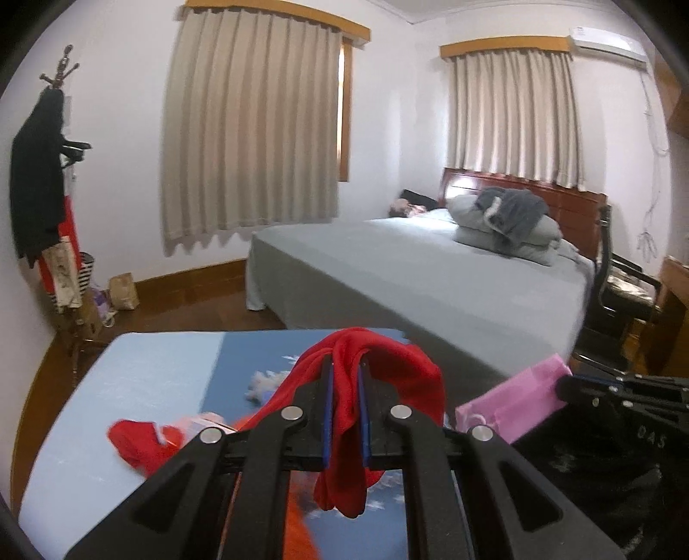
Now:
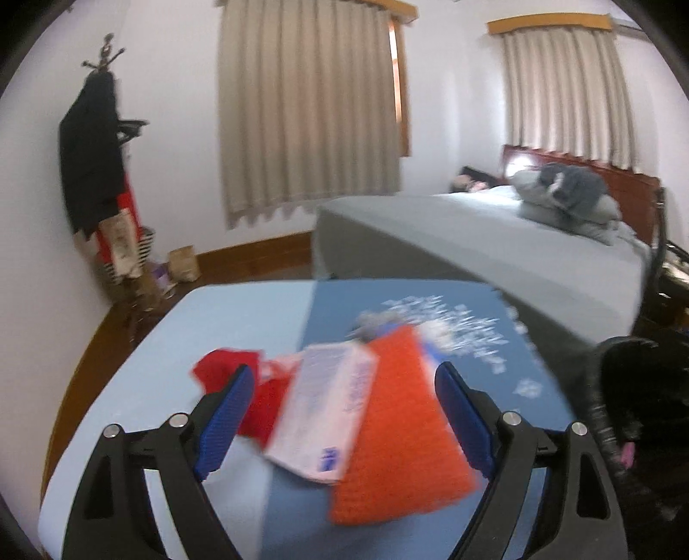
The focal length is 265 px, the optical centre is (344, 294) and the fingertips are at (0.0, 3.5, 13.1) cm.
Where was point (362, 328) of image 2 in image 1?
[254, 391]
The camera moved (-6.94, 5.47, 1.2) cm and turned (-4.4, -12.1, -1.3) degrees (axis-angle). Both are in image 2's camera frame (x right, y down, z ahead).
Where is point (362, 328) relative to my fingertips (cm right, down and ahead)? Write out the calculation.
In image 1: (254, 391)
Lens distortion: too large to triangulate
Depth ≈ 31.8 cm
Right of the camera = (x − centre x) × depth ÷ focal length = (362 − 344) × 31.8 ÷ 265 = 2.2 cm
Down from the camera = (y − centre y) × depth ÷ focal length = (328 − 294) × 31.8 ÷ 265 = 4.1 cm
From the fingertips = (right, down, depth) − fingertips = (2.2, 4.1, 31.8) − (0.0, 3.5, 13.1) = (2.2, 0.6, 18.7) cm
Is that point where the fingertips would close? no
